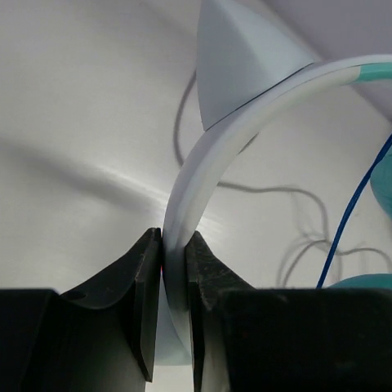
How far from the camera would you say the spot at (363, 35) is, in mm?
Approx. 437 mm.
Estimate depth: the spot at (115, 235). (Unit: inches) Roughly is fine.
Approx. 12 in.
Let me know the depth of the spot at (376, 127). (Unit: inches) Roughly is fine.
Approx. 21 in.
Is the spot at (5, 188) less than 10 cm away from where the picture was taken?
No.
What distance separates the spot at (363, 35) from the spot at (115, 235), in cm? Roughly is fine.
Approx. 42 cm.
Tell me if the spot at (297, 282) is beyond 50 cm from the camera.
No.
